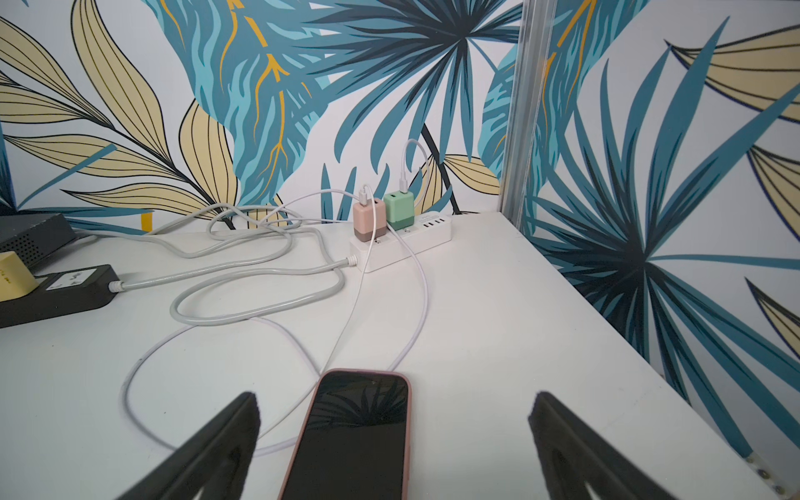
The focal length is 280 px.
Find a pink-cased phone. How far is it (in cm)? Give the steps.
Location: (358, 432)
Opposite edges: (300, 434), (408, 437)
Apparent size = √((408 − 300)² + (437 − 434)²) = 108 px
True size ≈ 7.6 cm
Distance from the camera = focal length × true size / apparent size = 280 × 7.6 / 108 = 19.7 cm
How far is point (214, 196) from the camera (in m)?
0.51
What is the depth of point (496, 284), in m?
0.34
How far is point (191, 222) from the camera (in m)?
0.52
